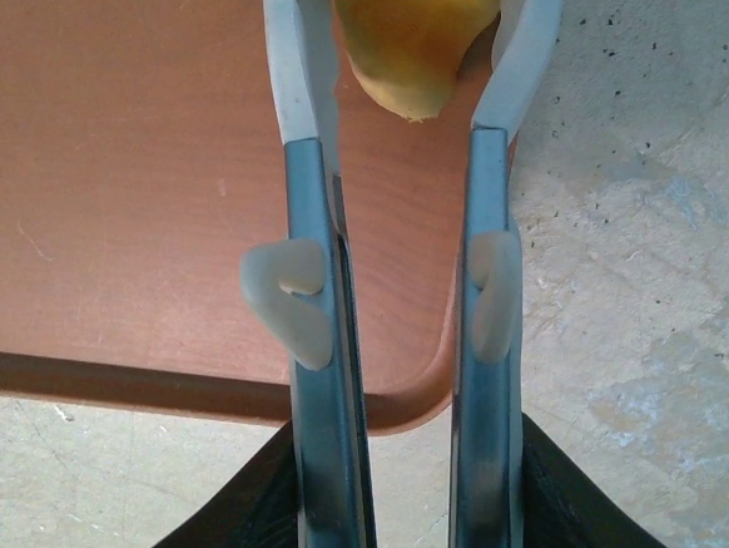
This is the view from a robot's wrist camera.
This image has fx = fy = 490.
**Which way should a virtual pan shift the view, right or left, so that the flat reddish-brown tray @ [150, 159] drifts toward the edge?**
Right

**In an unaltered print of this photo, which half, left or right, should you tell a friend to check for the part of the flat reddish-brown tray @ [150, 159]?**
Left

